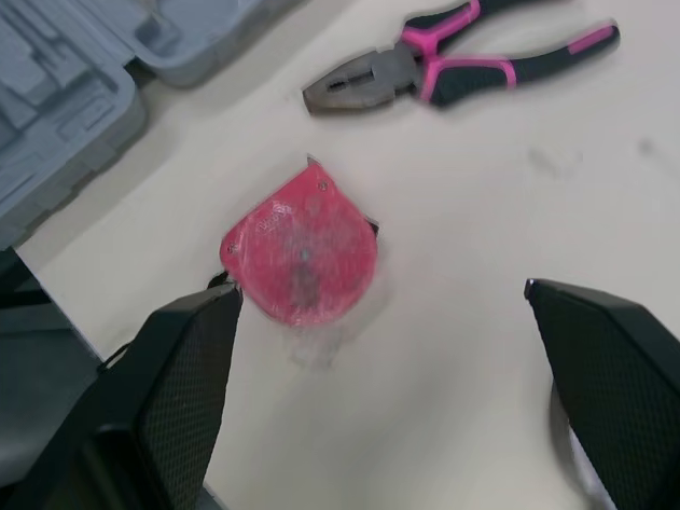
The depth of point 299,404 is 17.2 cm.
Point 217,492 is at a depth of 16.1 cm.
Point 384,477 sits 16.4 cm from the camera.
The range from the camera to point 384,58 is 19.4 cm.
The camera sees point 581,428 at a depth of 7.9 cm.
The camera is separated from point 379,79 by 19.2 cm.
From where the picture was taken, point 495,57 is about 19.4 cm away.
